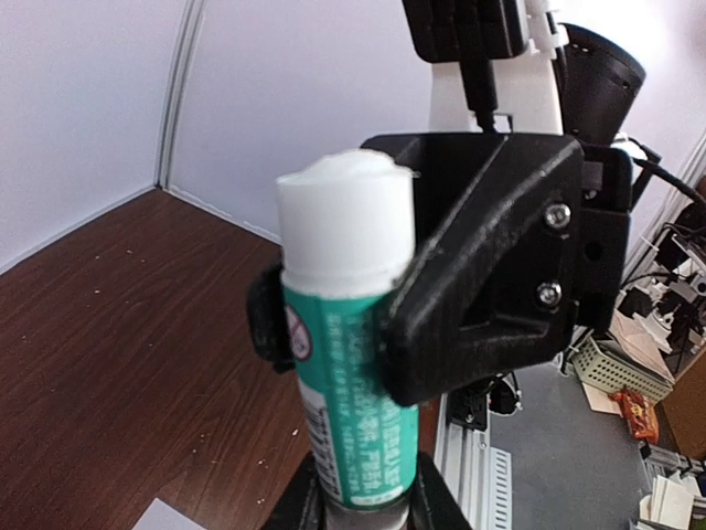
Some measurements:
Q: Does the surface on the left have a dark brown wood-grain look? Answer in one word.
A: Yes
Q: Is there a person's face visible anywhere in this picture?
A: No, there is no person's face in view.
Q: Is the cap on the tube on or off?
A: The white cap is on the tube.
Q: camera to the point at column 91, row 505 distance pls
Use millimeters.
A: 251 mm
